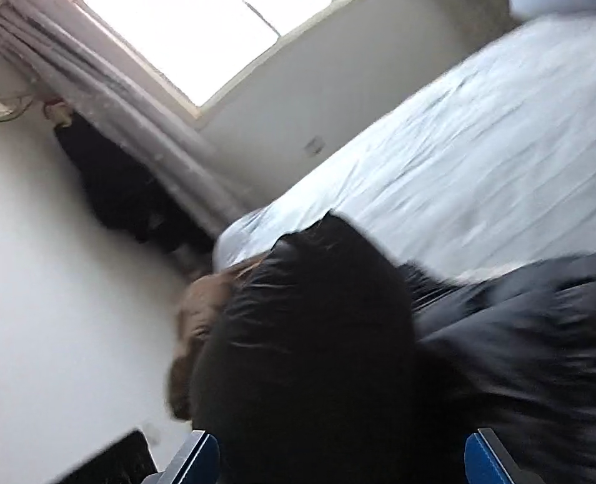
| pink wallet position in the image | not in the image |
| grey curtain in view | yes |
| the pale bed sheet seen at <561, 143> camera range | 51.3 cm |
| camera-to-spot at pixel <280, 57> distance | 214.6 cm |
